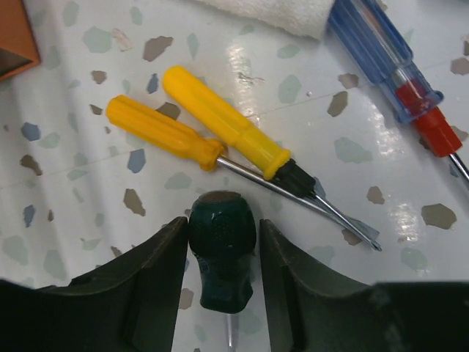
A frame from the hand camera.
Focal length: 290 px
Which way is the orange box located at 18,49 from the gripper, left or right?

I'm going with left.

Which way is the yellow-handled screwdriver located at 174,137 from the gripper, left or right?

I'm going with left.

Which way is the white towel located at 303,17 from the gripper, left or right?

I'm going with right.

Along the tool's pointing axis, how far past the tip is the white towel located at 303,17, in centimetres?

Estimated 6.2 centimetres.

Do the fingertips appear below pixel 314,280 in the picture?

No.

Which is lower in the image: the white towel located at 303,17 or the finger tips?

In the image, the finger tips appear lower than the white towel located at 303,17.

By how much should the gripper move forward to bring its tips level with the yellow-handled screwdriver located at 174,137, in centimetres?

The yellow-handled screwdriver located at 174,137 is 3.6 centimetres ahead.

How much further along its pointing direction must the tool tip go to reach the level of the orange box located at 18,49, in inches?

3.5 inches from the fingertips.

